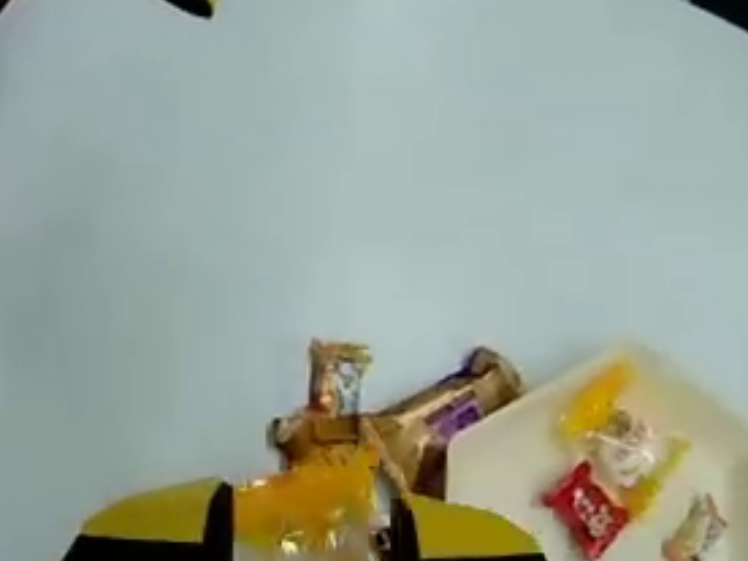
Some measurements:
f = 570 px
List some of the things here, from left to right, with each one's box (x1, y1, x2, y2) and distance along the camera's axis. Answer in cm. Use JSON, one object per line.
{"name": "brown wrapped candy", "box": [268, 409, 360, 466], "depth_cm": 22.7}
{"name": "brown wrapped candy", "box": [306, 339, 371, 417], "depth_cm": 24.7}
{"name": "brown wrapped candy", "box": [360, 347, 523, 496], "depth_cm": 22.7}
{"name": "red candy", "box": [542, 461, 629, 561], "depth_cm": 20.8}

